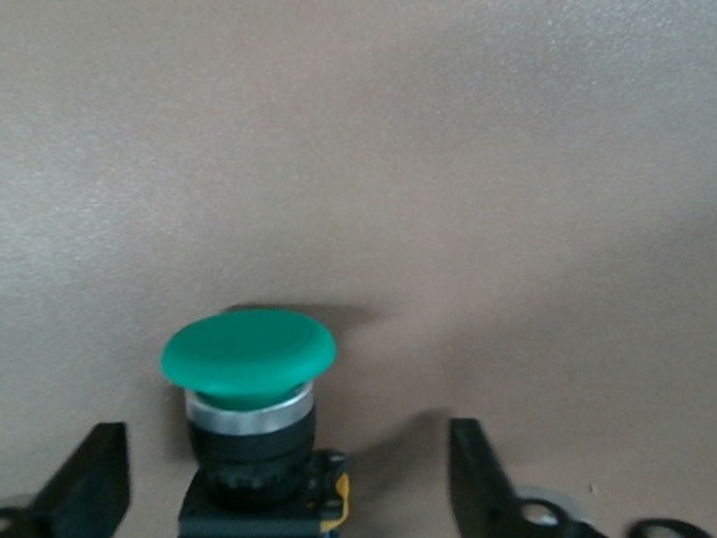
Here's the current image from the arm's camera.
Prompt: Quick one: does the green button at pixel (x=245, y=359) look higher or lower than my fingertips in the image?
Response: higher

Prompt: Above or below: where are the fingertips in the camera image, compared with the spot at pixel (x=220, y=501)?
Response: above

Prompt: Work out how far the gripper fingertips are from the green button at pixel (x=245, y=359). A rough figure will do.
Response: 4 centimeters

